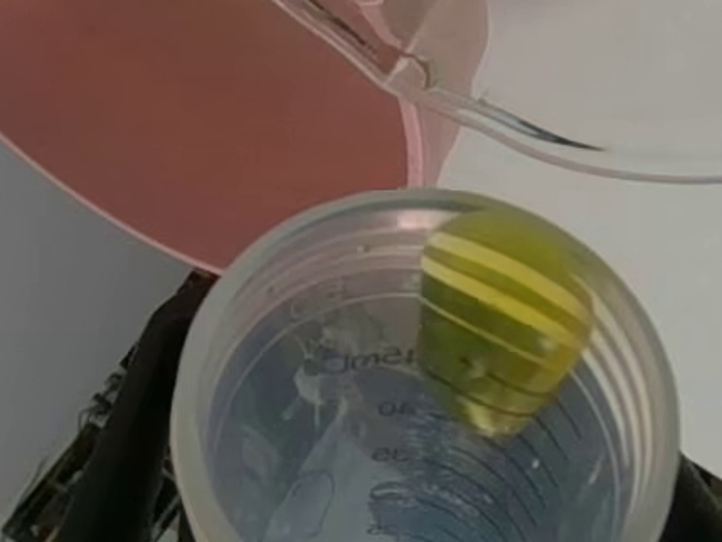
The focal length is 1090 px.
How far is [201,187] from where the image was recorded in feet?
0.823

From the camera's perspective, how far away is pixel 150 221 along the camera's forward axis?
25.2 centimetres

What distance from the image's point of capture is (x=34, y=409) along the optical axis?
650mm

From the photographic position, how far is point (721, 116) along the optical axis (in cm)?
24.1

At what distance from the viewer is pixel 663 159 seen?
10.28 inches

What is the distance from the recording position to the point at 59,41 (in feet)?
0.844

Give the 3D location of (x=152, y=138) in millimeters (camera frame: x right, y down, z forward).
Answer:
(-50, -31, 257)

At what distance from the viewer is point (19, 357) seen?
1.955 feet

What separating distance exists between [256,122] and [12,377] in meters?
0.404

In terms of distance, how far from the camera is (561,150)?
0.917ft

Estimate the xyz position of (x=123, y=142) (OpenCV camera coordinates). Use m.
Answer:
(-0.057, -0.030, 0.257)

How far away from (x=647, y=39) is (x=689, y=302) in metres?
0.086

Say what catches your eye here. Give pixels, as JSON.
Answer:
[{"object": "little yellow liquid", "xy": [502, 317]}]
